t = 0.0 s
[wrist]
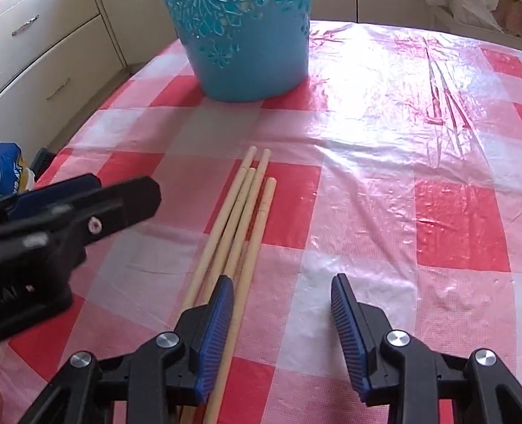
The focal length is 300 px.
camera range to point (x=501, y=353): 3.5 inches
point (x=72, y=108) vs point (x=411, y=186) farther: point (x=72, y=108)
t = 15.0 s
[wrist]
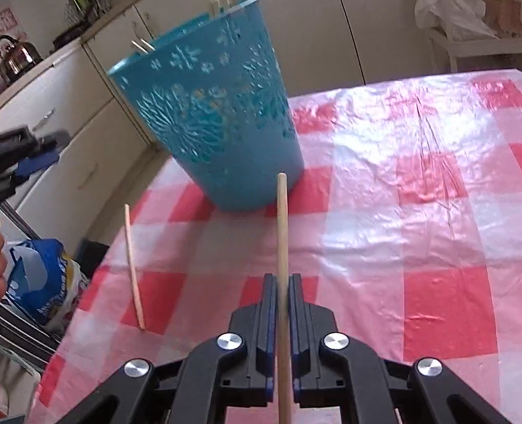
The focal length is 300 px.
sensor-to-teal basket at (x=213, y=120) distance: 7.5 inches
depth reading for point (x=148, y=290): 9.5 inches
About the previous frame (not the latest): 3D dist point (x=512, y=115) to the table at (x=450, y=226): 5.8 inches
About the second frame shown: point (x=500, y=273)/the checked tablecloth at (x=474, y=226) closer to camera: point (x=500, y=273)
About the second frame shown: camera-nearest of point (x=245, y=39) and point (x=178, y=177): point (x=245, y=39)
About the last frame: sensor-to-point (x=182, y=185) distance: 13.1 inches
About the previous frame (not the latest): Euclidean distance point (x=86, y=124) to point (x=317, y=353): 11.4 inches
